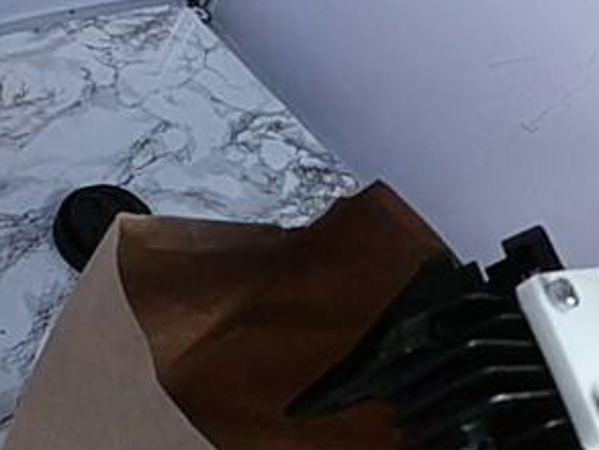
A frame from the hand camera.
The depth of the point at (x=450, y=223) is 83.5cm.
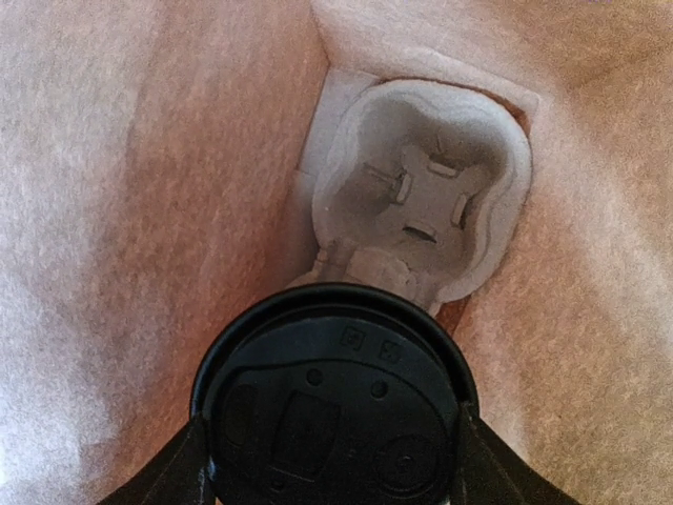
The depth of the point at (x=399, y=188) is 21.4cm.
